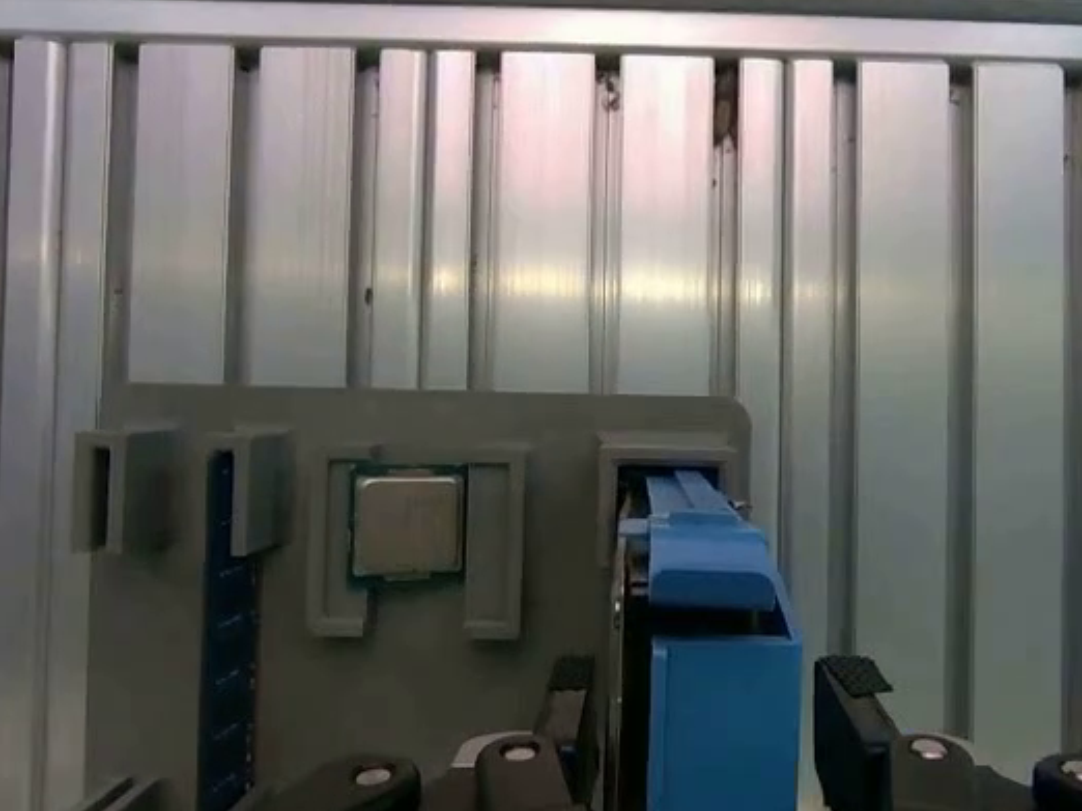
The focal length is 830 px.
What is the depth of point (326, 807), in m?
0.095
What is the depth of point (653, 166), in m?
0.275
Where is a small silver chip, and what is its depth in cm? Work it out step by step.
Location: (405, 509)
Edges: (355, 525), (461, 525)
Apparent size = 461 - 355 = 106 px
True size ≈ 3.1 cm
Depth = focal length · true size / apparent size = 830 · 3.1 / 106 = 24.3 cm
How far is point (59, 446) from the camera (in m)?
0.266
